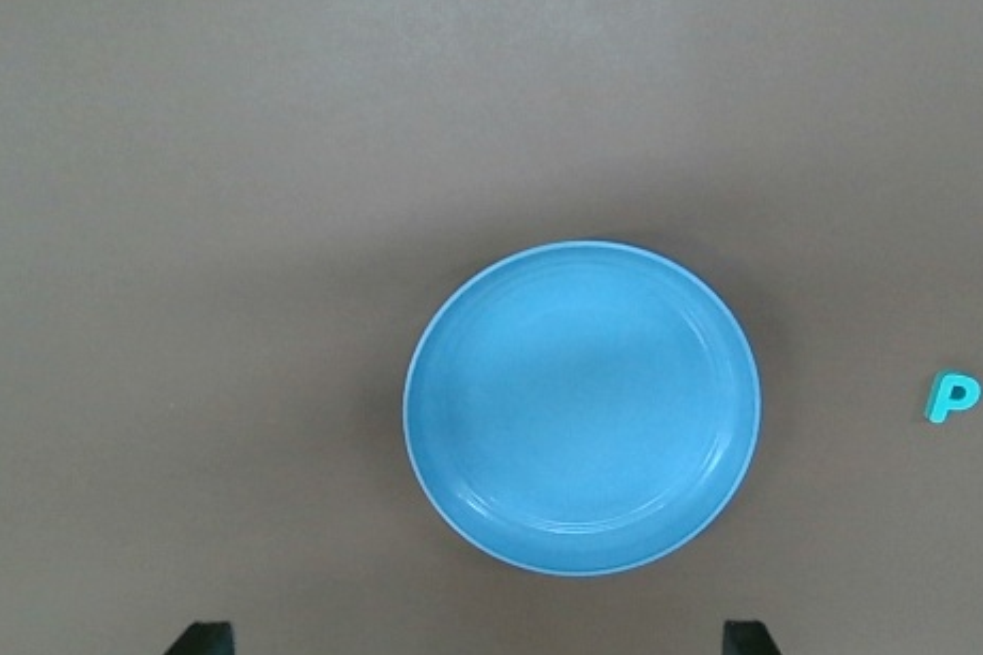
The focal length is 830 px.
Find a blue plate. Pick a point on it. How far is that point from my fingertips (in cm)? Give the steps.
Where the fingertips would meet: at (481, 639), depth ≈ 16.4 cm
Blue plate: at (581, 393), depth ≈ 47.7 cm
Forward = object depth - fingertip depth = 47.7 - 16.4 = 31.3 cm
Right of the fingertips ≈ 3.8 cm
Down from the fingertips ≈ -2.4 cm
Straight-line distance = √(forward² + right² + down²) = √(31.3² + 3.8² + (-2.4)²) = 31.6 cm
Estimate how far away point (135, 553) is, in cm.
50.1
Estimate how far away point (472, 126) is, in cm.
44.1
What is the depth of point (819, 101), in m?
0.442
